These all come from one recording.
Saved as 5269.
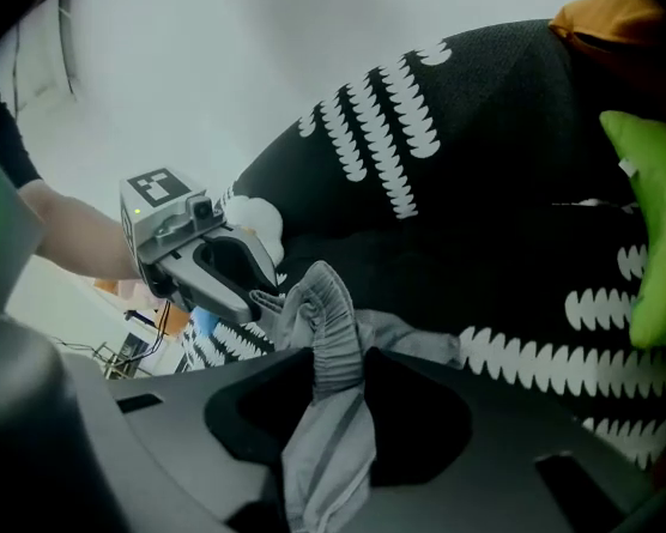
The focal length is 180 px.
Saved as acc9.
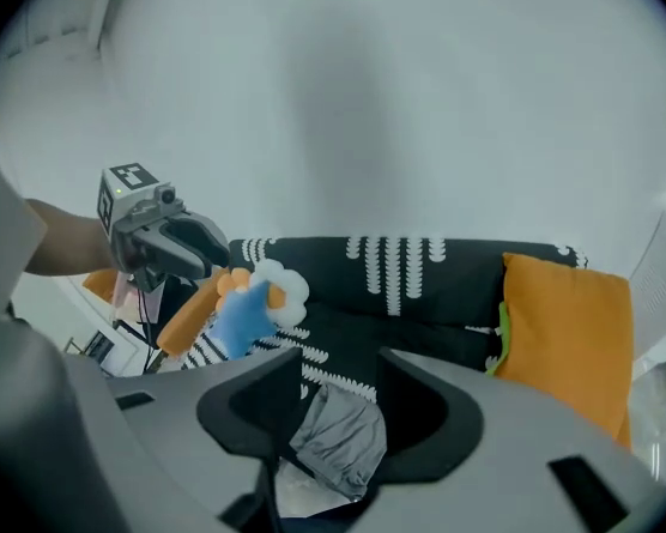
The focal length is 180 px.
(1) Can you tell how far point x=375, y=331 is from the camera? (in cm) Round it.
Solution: 62
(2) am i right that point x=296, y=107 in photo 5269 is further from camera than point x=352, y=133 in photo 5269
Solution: Yes
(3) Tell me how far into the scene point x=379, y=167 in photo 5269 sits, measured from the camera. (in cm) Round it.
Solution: 28
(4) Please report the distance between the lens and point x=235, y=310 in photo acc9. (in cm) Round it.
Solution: 66
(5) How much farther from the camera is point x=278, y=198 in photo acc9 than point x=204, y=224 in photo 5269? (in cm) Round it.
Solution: 48
